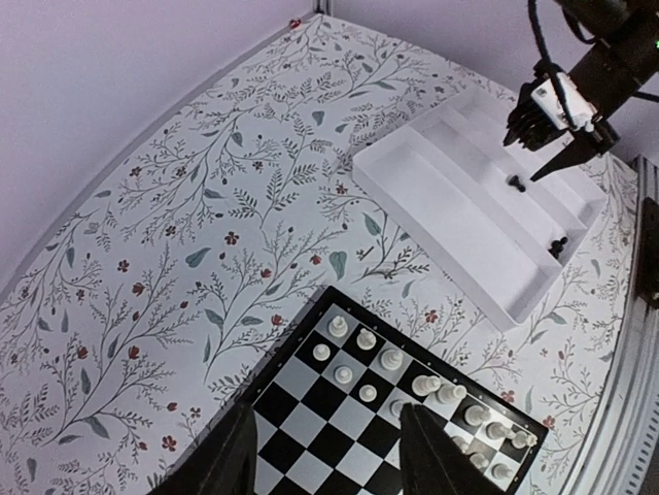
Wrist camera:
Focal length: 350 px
How far from the camera would you say pixel (367, 477) is?
Answer: Around 0.266 meters
What's the depth to pixel (53, 374)?
Answer: Around 0.312 meters
Between pixel (319, 22) and pixel (129, 290), which is at greater depth?
Answer: Pixel (319, 22)
Find the depth of pixel (395, 334).
Answer: Around 0.328 meters
Judging from the image, how far is pixel (367, 477) from pixel (55, 234)?
Answer: Around 0.494 meters
what's the real distance pixel (450, 56) to pixel (319, 22)
Answer: Around 0.267 meters
Ranking pixel (55, 234) and pixel (450, 56) by distance from the camera, which comes out farther?
Answer: Pixel (450, 56)
Could you work out the distance between pixel (129, 290) and pixel (53, 374)?
Answer: Around 0.151 meters
